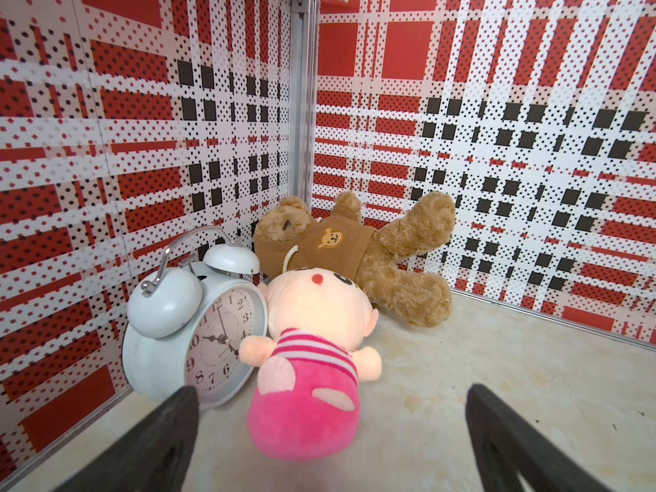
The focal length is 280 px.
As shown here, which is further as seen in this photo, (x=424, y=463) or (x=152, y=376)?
(x=424, y=463)

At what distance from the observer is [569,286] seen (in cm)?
46.0

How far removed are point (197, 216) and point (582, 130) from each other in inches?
21.36

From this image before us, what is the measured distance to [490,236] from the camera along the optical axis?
18.91 inches

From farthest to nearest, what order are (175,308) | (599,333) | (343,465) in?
(599,333)
(343,465)
(175,308)

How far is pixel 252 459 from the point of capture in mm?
224

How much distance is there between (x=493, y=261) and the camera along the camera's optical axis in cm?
49.4

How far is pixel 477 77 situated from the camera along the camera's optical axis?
0.407 m

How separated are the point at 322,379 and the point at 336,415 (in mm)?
26

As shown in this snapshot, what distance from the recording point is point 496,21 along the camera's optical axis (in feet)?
1.237

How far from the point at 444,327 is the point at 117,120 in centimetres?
44.0

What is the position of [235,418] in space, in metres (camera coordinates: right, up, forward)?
(-0.083, -0.146, 0.252)

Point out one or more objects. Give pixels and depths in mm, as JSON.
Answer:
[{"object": "teddy bear", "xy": [338, 251], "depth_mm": 392}, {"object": "pink doll", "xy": [306, 392], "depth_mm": 205}, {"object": "alarm clock", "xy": [204, 341], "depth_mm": 227}]

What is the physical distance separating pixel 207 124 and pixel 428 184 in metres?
0.361

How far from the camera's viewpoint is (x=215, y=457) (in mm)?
223

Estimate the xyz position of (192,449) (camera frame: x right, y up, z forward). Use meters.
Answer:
(-0.046, -0.064, 0.094)

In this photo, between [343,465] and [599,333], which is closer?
[343,465]

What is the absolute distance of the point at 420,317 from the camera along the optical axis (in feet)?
1.034
